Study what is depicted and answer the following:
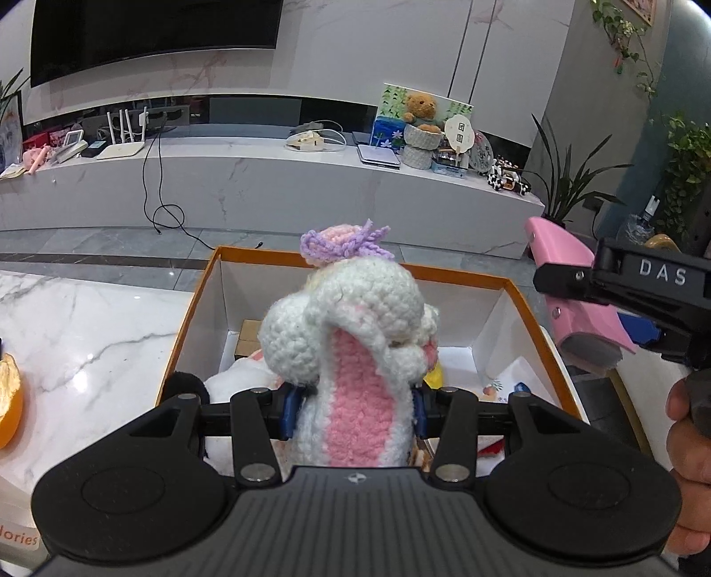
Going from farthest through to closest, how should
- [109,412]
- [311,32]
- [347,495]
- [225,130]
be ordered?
[225,130] > [311,32] > [109,412] > [347,495]

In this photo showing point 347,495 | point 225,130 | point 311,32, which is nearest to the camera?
point 347,495

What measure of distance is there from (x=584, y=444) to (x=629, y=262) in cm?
14.3

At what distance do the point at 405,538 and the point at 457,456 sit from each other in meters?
0.03

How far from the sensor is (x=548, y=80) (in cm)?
100.1

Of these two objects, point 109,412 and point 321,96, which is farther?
point 321,96

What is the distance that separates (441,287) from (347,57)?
107.0cm

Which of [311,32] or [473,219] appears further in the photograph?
[473,219]

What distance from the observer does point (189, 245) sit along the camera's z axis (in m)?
1.04

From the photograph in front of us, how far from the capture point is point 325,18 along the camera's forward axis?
83.9 cm

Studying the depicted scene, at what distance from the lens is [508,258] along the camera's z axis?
1.37 metres

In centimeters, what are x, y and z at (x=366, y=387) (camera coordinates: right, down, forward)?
(0.3, 2.7, 9.9)

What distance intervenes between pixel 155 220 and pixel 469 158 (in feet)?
4.00

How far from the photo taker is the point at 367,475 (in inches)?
2.39

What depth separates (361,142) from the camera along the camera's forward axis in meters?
1.20

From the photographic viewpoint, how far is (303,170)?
1.02m

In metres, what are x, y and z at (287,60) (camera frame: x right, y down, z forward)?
(-0.242, -0.838, 0.935)

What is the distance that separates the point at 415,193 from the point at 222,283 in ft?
3.22

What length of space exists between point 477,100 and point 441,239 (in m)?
0.61

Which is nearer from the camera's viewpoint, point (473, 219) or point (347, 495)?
point (347, 495)

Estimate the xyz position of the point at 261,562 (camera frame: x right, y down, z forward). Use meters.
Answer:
(-0.014, 0.039, 0.037)

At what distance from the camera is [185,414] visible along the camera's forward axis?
0.08 meters

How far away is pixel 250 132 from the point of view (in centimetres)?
117.9
